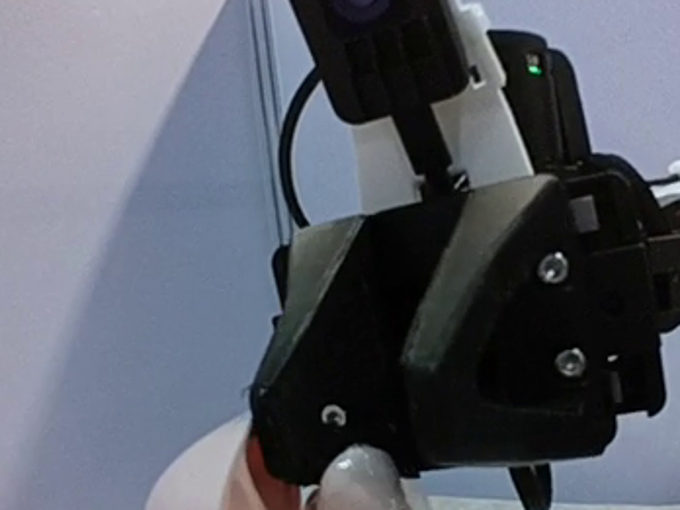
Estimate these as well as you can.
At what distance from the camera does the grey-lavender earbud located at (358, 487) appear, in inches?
Approximately 3.6 inches.
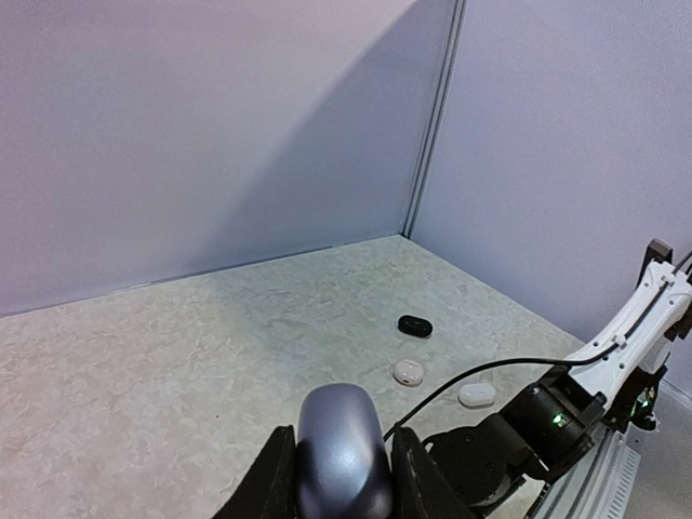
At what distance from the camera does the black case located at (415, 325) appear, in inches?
Approximately 26.6 inches.
